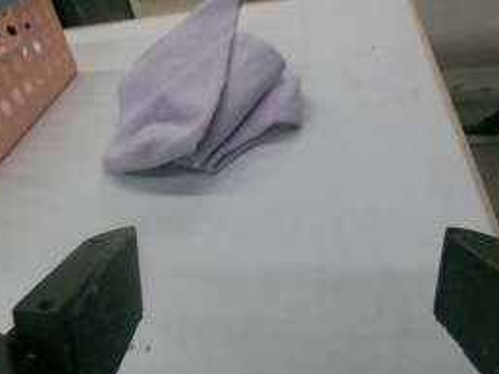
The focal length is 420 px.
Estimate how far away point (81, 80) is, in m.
0.334
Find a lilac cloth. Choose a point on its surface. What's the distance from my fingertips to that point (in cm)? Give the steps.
Where the fingertips would meet: pixel (288, 255), depth ≈ 11.2 cm
Lilac cloth: pixel (209, 101), depth ≈ 20.2 cm
Forward = object depth - fingertip depth = 20.2 - 11.2 = 9.0 cm
Right of the fingertips ≈ -3.1 cm
Down from the fingertips ≈ -6.9 cm
Distance = √(forward² + right² + down²) = √(9.0² + (-3.1)² + (-6.9)²) = 11.8 cm
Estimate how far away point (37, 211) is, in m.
0.217
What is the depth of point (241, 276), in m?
0.163
